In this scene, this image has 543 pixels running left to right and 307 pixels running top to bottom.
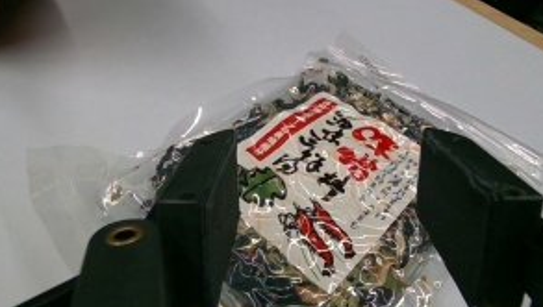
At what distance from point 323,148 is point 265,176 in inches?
1.68

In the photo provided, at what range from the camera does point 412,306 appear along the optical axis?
7.64 inches

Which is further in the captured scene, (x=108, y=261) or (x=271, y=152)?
(x=271, y=152)

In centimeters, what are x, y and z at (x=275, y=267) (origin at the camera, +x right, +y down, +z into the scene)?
(0.2, 5.5, 19.9)

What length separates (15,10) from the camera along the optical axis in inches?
14.58

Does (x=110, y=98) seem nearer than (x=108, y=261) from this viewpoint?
No

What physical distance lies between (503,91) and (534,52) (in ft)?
0.295

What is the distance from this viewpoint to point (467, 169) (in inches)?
3.06

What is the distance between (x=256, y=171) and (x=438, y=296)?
0.118 m

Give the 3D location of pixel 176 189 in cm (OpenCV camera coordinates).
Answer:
(-1.7, 0.6, 7.5)

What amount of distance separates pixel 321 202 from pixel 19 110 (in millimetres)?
219

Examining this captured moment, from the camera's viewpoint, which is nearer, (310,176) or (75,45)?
(310,176)

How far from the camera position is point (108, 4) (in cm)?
38.7

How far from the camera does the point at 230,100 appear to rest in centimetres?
29.9

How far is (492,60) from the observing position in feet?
1.179

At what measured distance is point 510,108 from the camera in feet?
1.032

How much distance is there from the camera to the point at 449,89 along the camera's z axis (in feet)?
1.067

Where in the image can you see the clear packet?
(319, 139)
